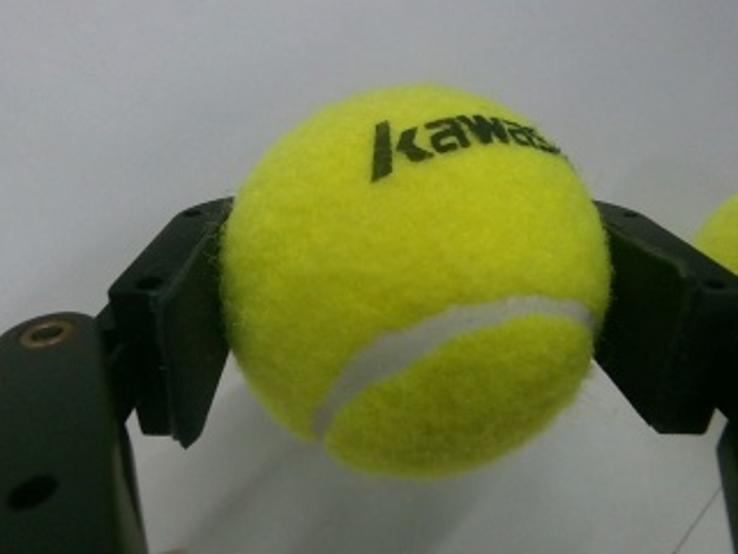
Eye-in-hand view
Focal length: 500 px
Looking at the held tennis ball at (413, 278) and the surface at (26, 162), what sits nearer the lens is the held tennis ball at (413, 278).
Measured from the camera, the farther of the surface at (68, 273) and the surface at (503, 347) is the surface at (68, 273).
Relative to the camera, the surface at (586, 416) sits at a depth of 6.0 in.
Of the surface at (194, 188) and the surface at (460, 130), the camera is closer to the surface at (460, 130).
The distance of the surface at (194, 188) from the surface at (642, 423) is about 6.4 in.
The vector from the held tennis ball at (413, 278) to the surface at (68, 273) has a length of 5.0 in.
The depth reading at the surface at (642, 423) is 6.1 in.
